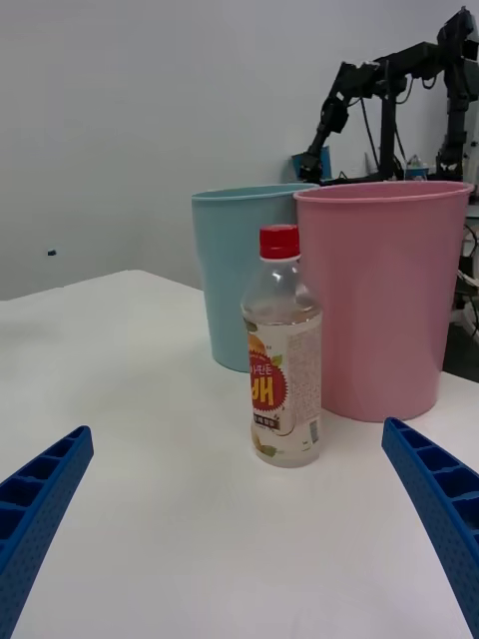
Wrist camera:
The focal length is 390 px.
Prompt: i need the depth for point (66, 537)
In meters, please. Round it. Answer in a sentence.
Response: In camera coordinates, point (66, 537) has a depth of 0.30 meters.

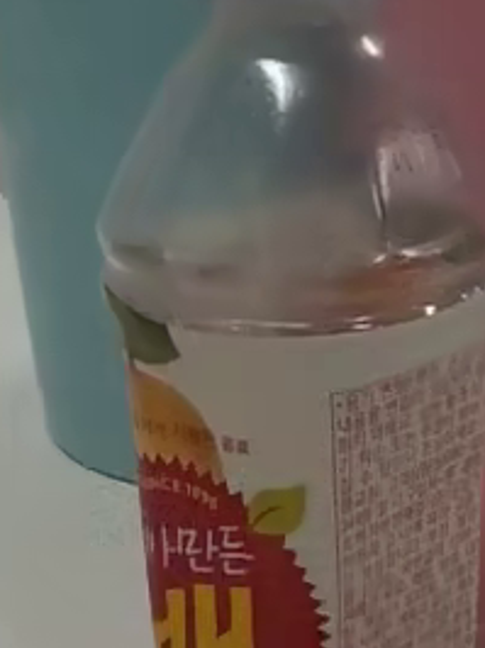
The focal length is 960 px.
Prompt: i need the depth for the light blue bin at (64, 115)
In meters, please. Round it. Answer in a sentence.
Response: In camera coordinates, the light blue bin at (64, 115) has a depth of 0.30 meters.

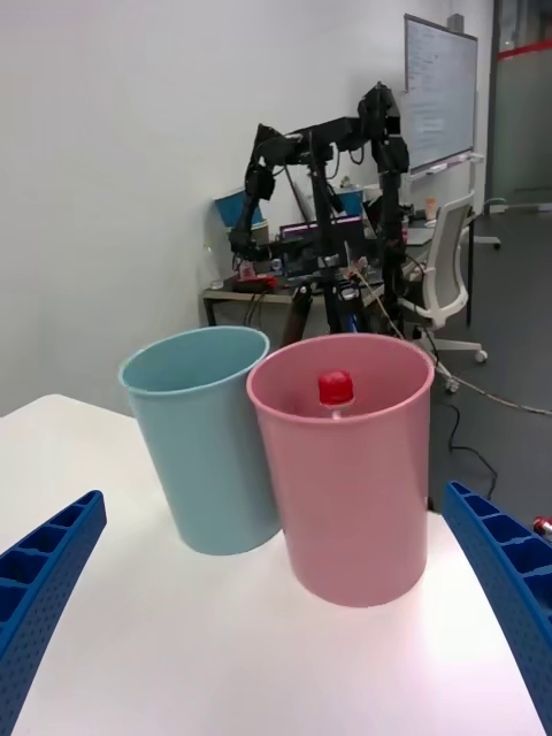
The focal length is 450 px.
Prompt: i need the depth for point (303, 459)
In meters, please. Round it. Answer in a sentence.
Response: In camera coordinates, point (303, 459) has a depth of 0.36 meters.

